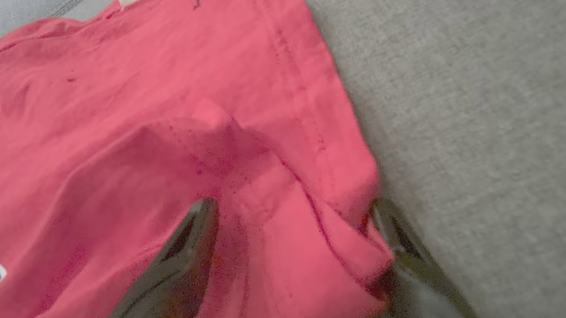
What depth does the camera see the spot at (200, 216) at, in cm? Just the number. 10.4
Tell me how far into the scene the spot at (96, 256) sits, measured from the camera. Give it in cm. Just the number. 12.0
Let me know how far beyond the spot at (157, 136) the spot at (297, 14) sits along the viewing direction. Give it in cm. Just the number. 2.5
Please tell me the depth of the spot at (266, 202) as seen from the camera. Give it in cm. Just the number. 11.2
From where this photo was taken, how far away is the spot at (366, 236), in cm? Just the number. 9.8
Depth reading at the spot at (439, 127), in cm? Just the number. 10.3
